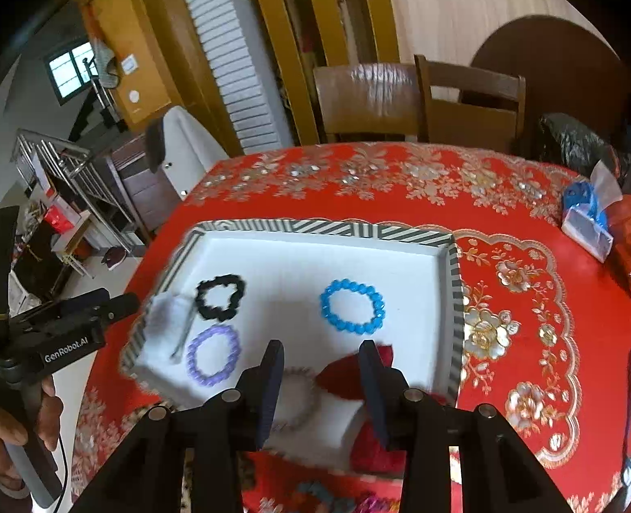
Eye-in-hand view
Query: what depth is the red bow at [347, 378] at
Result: Approximately 18.1 centimetres
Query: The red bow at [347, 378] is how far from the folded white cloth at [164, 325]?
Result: Approximately 19.6 centimetres
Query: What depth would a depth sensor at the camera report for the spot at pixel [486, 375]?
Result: Approximately 16.6 centimetres
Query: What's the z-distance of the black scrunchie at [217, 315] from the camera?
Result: Approximately 25.9 centimetres
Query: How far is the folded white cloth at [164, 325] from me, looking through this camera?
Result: Approximately 22.8 centimetres
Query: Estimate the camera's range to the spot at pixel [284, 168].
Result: Approximately 45.5 centimetres
